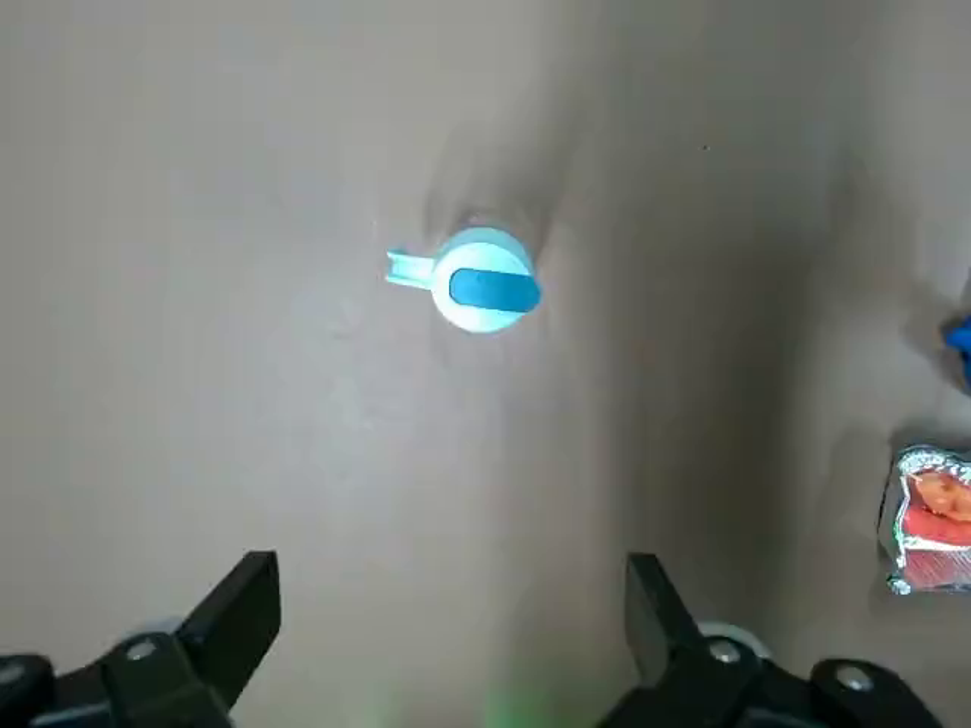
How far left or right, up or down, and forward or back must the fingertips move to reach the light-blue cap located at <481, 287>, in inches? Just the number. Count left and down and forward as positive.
(0.0, -3.0, 8.1)

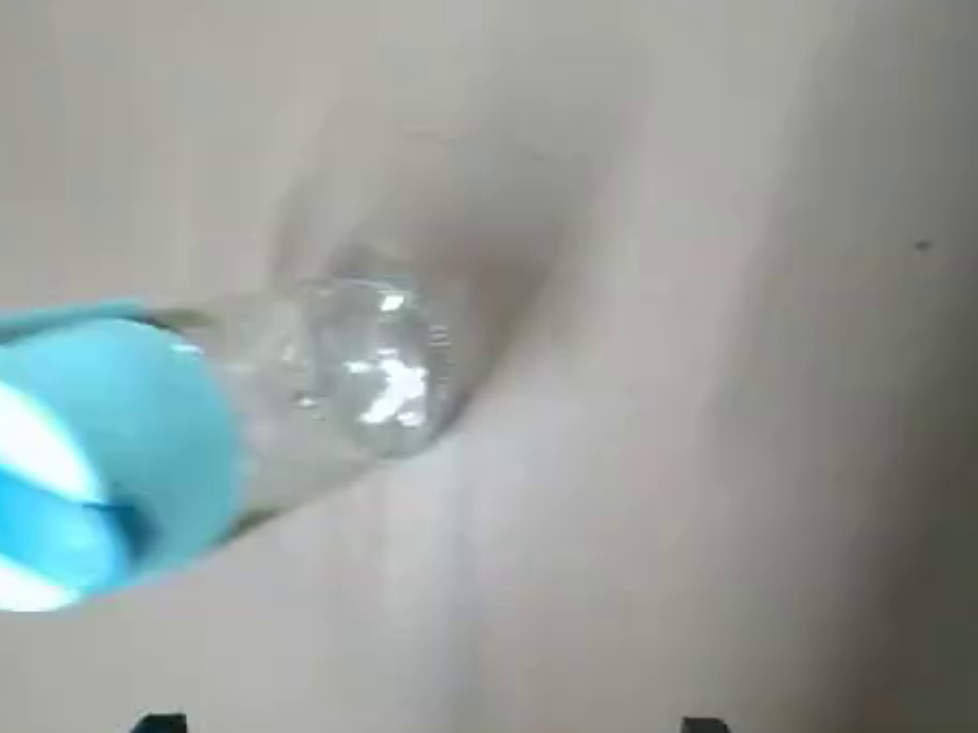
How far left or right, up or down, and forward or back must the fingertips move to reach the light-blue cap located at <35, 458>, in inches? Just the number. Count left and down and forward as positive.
(3.4, -1.9, 0.9)

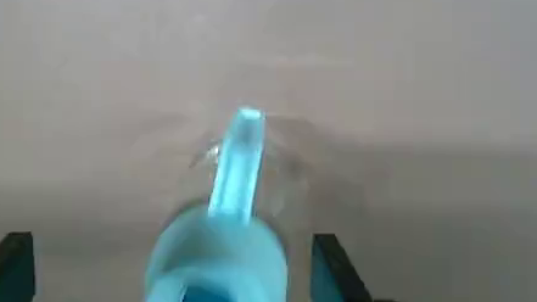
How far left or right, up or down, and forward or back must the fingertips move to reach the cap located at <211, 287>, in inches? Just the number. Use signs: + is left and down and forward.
(-0.5, 1.1, 0.8)

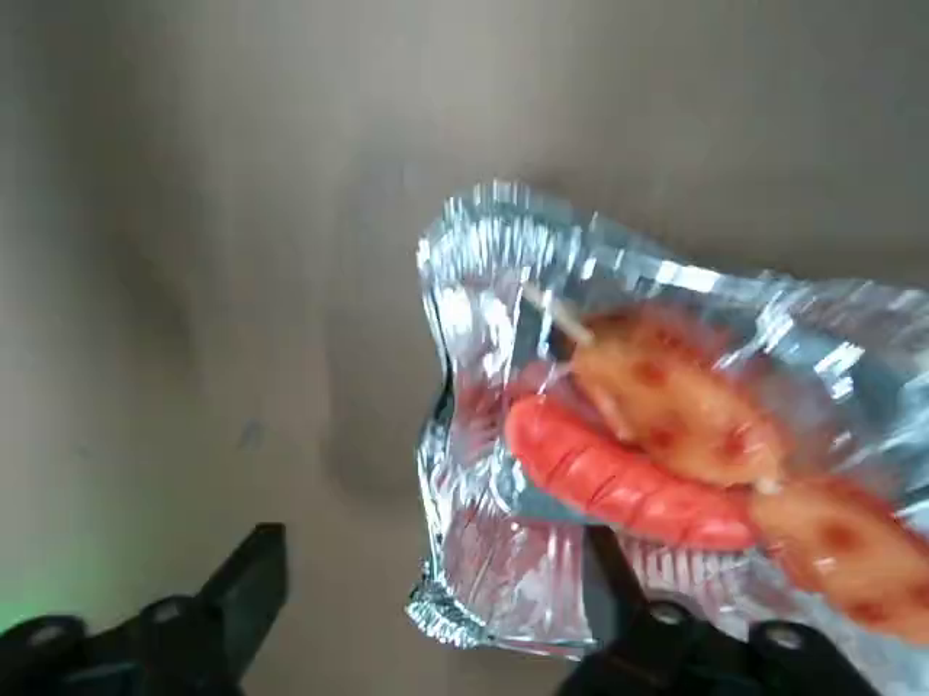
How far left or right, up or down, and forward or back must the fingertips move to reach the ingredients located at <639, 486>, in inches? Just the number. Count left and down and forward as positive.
(-2.4, -0.3, 0.7)

